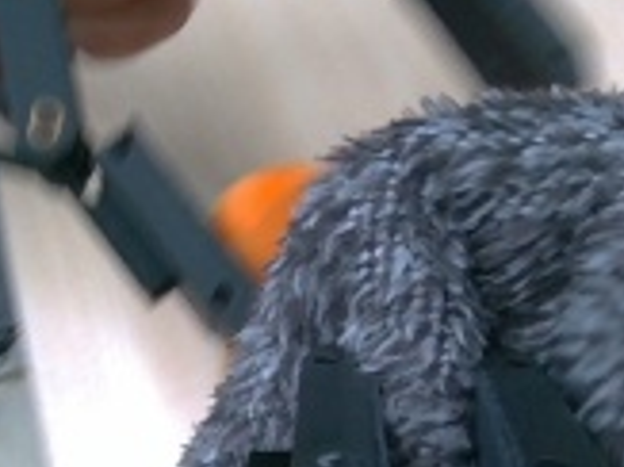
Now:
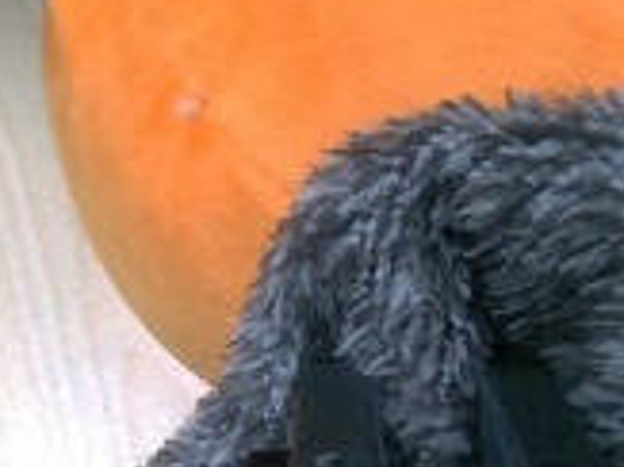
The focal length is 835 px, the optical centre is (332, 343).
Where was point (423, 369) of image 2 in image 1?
moved
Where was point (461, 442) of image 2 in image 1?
moved
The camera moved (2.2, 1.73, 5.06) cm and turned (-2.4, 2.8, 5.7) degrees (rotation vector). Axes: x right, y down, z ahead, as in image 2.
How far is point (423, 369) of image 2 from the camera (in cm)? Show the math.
In image 1: it moved, so can't triangulate
Depth: about 8.9 cm
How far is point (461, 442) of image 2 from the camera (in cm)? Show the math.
In image 1: it moved, so can't triangulate
Depth: about 8.8 cm
